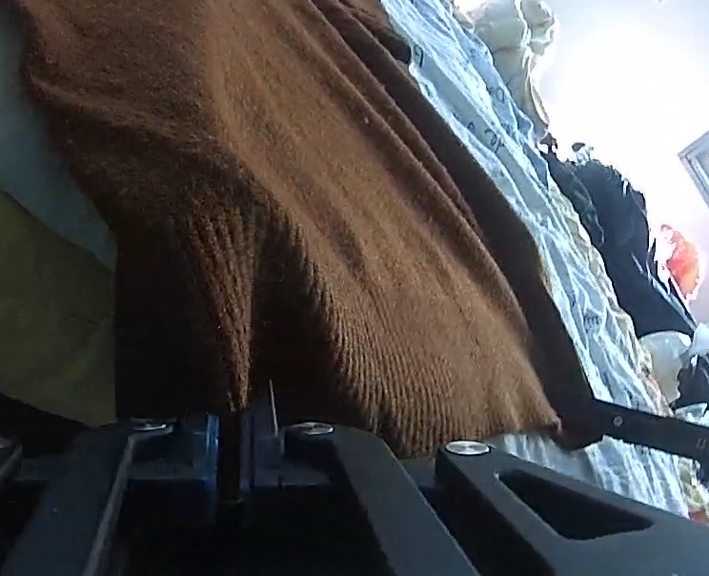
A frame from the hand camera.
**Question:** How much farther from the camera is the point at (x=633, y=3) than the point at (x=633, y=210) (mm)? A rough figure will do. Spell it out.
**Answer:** nine hundred twenty-seven millimetres

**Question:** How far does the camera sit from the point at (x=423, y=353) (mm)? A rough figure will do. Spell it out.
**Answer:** two hundred nine millimetres

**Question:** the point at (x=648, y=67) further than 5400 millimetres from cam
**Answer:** no

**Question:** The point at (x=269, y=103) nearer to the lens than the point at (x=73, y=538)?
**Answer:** no

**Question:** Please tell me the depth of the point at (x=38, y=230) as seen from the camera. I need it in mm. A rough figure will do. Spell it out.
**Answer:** one hundred fifty-two millimetres

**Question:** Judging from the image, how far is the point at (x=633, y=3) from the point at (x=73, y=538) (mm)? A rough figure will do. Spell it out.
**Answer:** two thousand six hundred twenty-five millimetres

